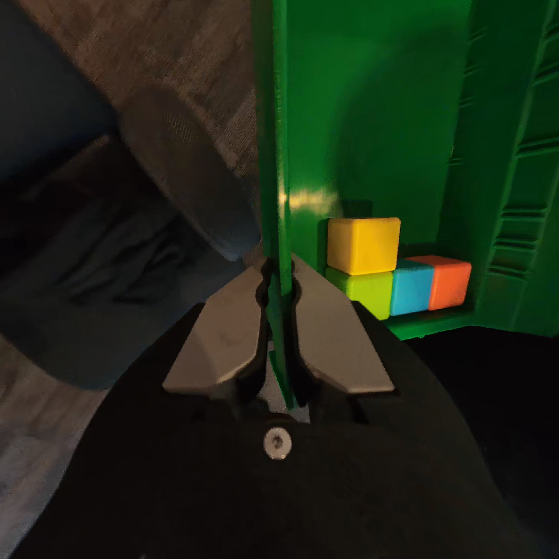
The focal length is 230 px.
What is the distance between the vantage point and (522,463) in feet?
0.68

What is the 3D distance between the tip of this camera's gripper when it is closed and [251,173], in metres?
0.98

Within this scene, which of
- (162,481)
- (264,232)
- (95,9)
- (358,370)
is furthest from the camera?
(95,9)

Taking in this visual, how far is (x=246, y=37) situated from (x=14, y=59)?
963 mm

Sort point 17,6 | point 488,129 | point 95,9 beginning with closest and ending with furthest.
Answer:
point 488,129 < point 17,6 < point 95,9

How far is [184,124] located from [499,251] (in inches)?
14.75

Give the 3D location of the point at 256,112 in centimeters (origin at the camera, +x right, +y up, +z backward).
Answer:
(-1.4, 10.2, -14.3)

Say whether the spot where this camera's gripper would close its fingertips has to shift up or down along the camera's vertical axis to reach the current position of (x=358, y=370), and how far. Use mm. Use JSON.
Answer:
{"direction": "down", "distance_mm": 42}

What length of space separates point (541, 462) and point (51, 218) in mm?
682

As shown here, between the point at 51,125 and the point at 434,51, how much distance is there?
1.662 ft

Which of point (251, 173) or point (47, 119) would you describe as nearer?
point (47, 119)

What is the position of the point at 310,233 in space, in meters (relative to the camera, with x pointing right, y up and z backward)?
(0.025, 0.037, -0.189)

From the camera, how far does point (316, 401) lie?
2.83 inches

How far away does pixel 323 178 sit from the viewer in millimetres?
184

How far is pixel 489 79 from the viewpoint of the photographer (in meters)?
0.18

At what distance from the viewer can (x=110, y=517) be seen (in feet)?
0.13

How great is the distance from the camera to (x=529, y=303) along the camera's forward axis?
0.18 metres

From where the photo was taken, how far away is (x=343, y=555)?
1.46 inches

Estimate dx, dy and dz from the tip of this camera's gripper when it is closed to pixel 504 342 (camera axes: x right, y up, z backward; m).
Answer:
(0.244, -0.083, -0.101)

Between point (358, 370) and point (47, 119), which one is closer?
point (358, 370)

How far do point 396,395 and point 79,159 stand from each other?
664 mm

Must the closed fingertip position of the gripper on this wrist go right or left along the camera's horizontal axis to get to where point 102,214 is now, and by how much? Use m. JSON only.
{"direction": "left", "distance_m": 0.311}

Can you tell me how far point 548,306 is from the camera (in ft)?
0.56

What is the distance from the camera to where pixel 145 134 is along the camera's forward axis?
0.30 m

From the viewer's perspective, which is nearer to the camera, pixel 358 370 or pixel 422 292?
pixel 358 370

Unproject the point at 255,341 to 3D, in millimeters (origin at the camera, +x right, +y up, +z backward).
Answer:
(-8, -21, -78)

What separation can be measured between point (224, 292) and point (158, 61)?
1.19m
